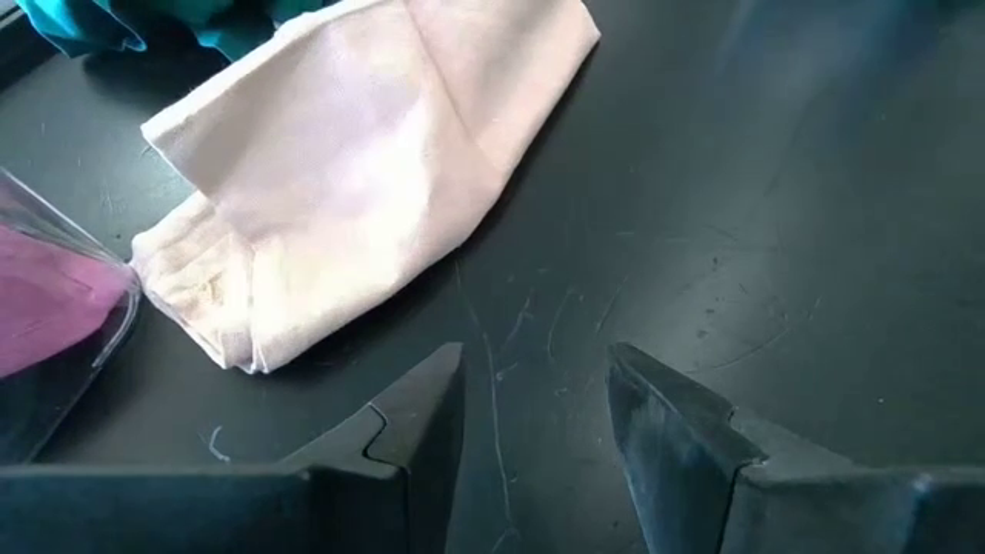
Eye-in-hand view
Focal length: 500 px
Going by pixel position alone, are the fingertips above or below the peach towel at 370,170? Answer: Below.
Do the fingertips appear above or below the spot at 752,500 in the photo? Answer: Above.
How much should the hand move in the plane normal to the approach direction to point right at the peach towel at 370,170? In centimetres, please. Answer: Left 6.2 cm, then up 2.9 cm.
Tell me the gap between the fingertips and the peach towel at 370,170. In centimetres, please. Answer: 13.0 cm.
